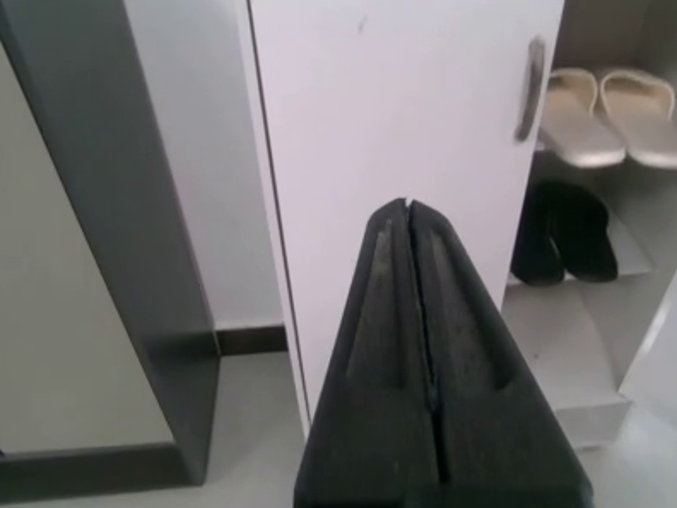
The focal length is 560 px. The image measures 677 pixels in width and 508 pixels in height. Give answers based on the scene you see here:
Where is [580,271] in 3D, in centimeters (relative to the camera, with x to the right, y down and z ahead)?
(32.3, 2.3, 72.9)

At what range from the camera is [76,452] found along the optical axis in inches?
32.54

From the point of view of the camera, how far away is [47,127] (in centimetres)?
49.0

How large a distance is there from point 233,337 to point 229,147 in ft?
1.372

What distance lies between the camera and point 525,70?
1.560 ft

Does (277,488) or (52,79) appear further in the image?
(277,488)

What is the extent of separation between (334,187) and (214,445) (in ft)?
2.042

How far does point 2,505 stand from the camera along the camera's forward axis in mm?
910

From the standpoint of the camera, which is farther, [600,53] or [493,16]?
[600,53]

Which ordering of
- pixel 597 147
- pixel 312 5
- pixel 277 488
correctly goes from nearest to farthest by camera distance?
pixel 312 5 → pixel 597 147 → pixel 277 488

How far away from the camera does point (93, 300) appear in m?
0.626

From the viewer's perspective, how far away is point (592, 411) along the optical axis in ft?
2.976

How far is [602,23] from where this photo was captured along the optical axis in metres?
0.723

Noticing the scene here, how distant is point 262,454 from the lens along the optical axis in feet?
3.150

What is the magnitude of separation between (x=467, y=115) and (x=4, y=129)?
0.403 meters

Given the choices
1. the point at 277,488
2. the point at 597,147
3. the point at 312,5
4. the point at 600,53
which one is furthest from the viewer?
the point at 277,488

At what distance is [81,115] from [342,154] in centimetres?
26.0

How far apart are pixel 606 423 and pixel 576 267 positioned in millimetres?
337

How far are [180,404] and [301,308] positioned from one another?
0.988ft

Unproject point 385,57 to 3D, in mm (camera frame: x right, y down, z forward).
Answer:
(40, -164, 460)

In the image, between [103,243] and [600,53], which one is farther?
[600,53]

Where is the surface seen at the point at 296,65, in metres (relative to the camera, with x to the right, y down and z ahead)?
(-0.034, -0.156, 0.462)

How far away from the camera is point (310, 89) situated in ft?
1.561
